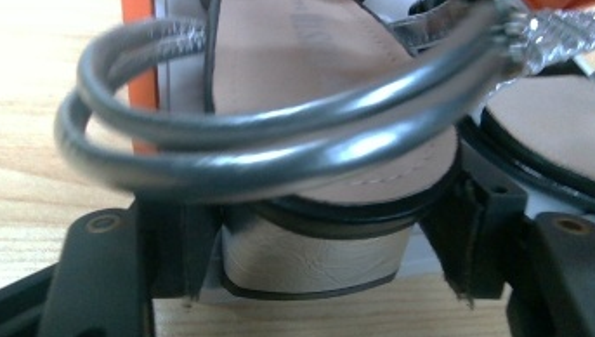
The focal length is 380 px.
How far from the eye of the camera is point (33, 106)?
133 millimetres

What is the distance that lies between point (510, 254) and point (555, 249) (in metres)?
0.01

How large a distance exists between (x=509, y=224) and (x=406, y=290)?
0.06m

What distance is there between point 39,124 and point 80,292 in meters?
0.10

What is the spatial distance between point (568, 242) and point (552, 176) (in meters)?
0.09

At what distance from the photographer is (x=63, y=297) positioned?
0.05 meters

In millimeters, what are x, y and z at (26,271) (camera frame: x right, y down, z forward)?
(-75, 29, 103)

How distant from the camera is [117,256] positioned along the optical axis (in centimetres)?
6.3

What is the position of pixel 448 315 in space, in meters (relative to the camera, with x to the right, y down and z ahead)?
(0.050, 0.048, 0.125)

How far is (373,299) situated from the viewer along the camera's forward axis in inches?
4.80

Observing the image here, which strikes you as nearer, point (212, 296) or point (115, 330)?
point (115, 330)

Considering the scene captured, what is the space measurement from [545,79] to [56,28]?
0.22 metres

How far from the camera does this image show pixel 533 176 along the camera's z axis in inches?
5.65

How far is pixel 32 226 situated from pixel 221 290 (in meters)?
0.06

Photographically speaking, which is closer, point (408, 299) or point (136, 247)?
point (136, 247)

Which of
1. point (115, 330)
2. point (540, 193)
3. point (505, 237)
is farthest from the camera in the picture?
point (540, 193)

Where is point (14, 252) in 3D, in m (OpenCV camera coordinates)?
(-0.080, 0.024, 0.105)

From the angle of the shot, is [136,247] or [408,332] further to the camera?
[408,332]

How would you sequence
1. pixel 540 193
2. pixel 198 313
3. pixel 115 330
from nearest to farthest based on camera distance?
pixel 115 330 < pixel 198 313 < pixel 540 193

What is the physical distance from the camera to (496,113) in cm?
15.5

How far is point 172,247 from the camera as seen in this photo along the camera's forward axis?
73 millimetres

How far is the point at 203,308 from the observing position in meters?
0.11

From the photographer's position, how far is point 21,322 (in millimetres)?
60
